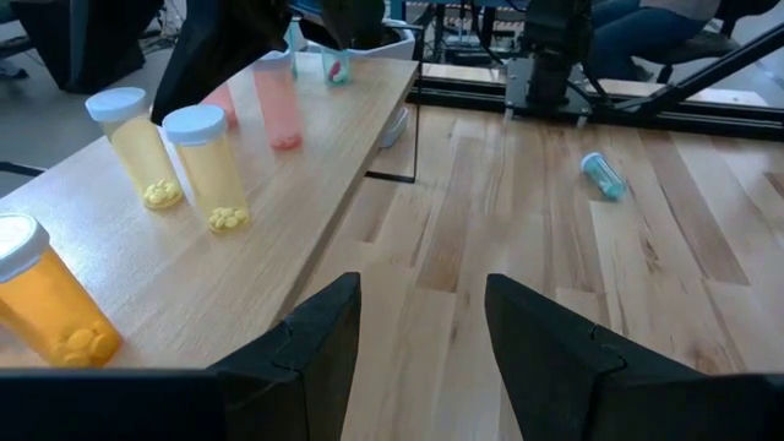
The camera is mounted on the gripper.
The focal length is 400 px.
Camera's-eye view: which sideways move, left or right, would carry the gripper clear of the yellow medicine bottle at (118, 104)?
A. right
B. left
A.
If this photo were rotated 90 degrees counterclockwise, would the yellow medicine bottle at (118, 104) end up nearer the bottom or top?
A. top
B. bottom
B.
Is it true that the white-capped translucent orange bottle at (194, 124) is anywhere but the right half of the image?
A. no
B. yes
B.
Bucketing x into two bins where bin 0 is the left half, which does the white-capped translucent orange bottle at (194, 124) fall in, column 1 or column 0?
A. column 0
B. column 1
A.
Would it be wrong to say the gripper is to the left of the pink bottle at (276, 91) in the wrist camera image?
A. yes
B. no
A.
